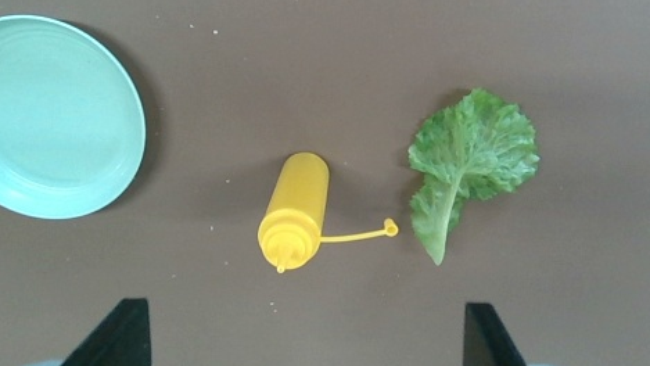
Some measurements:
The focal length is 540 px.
If someone looked at this image through the back of the sheet, on which side of the green lettuce leaf would they see the yellow squeeze bottle @ <290, 233>, right or left? Return JSON. -> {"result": "right"}
Which direction, left or right, is a sideways-moving arm going if it passes over the yellow squeeze bottle @ <290, 233> before the green lettuce leaf? Return JSON. -> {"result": "right"}
